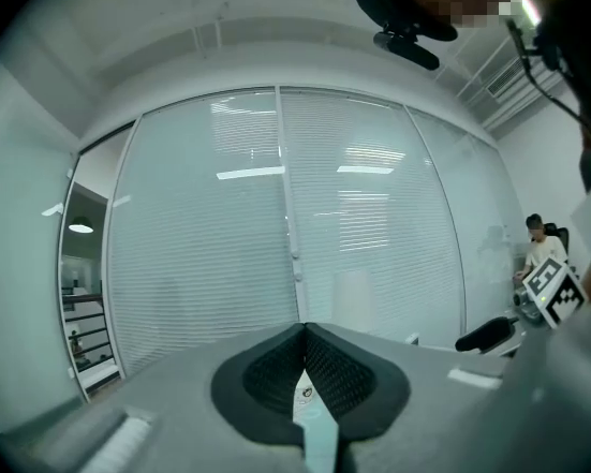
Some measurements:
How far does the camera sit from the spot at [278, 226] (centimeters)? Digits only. 72.3
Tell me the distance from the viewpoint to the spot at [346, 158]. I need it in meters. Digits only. 0.838
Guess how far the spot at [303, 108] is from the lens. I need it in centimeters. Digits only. 89.9
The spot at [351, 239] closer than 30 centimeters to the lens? nope
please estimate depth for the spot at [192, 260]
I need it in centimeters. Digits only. 66.2
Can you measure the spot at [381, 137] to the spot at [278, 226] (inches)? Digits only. 35.7
